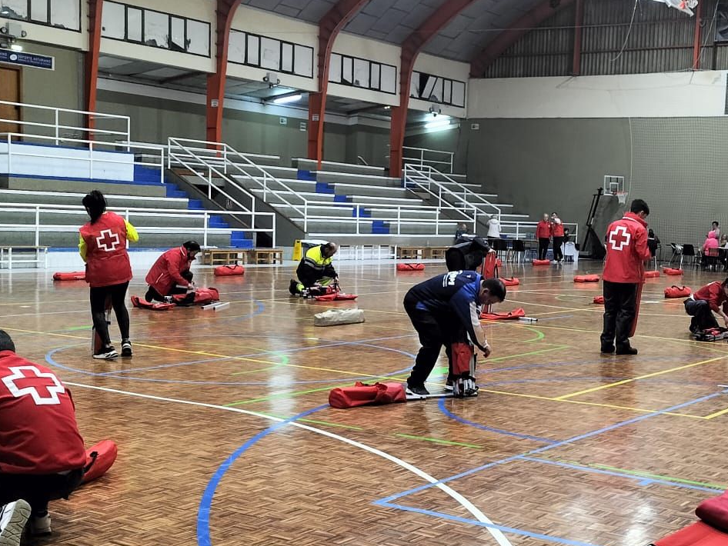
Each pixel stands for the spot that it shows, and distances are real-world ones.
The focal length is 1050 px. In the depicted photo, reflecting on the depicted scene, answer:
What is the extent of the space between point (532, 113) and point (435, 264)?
12912mm

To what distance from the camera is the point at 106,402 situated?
9305 millimetres

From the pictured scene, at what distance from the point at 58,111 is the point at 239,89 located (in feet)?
30.9

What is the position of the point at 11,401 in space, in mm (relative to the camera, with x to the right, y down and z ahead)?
(-1750, 652, 5456)

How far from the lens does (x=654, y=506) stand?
6.20 m

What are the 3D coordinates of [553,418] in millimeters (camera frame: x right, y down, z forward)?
(1641, 1261, 8952)

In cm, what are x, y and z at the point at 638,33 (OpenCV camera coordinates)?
(1069, -932, 4072)

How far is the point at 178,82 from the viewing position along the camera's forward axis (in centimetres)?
3859

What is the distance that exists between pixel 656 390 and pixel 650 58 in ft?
106

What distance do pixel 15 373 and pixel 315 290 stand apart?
1399cm

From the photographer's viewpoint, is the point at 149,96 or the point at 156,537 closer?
the point at 156,537

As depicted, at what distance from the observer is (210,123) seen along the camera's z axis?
117 feet

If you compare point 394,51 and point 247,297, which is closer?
point 247,297

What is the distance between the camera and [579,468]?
7176mm

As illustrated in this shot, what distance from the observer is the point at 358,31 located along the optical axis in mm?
40055

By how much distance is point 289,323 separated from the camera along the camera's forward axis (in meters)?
15.9

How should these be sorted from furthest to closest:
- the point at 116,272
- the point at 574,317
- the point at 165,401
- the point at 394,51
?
the point at 394,51, the point at 574,317, the point at 116,272, the point at 165,401

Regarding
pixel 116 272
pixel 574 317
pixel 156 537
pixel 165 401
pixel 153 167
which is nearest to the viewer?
pixel 156 537

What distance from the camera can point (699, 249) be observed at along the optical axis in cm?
3878

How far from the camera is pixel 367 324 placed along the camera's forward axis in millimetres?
16031

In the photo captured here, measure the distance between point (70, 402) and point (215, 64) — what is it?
30656 millimetres

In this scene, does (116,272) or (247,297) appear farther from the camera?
(247,297)

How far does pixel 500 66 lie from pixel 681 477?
130 ft
